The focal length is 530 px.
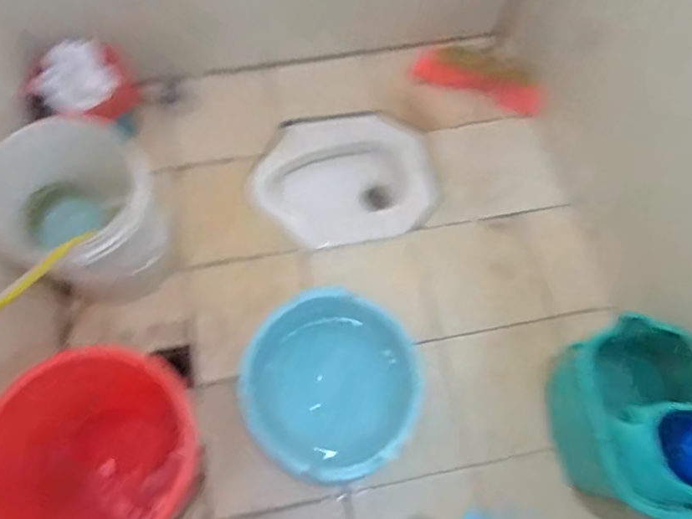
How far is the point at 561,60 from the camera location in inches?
55.97

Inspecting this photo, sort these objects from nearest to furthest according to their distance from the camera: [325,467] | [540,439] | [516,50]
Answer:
[325,467], [540,439], [516,50]

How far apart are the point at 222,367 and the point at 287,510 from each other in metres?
0.375

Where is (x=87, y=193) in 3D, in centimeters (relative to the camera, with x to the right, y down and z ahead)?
(-62.1, -15.8, 127.8)

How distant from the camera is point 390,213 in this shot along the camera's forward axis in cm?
152.4

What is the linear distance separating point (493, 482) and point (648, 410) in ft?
1.178

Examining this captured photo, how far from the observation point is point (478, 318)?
1367 millimetres

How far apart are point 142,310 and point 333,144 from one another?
68.7 centimetres

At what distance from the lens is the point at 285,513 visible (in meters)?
1.195

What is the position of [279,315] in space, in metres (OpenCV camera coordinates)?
(-0.143, 0.121, 1.153)

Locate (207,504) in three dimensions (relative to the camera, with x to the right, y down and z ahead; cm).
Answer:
(-31.1, 54.7, 118.9)

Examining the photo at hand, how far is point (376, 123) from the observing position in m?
1.514

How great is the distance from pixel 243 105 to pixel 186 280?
615 millimetres

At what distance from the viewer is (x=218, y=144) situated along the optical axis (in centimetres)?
164.6

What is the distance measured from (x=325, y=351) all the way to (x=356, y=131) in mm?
677

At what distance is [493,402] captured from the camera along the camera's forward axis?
1338mm

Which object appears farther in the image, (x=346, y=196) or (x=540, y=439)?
(x=346, y=196)

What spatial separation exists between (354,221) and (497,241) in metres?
0.419

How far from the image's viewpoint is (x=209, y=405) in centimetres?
122.8

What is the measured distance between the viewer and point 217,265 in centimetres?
138.4

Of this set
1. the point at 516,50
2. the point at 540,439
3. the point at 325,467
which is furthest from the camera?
the point at 516,50

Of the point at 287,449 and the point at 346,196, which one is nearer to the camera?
the point at 287,449

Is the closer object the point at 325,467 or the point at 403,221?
the point at 325,467
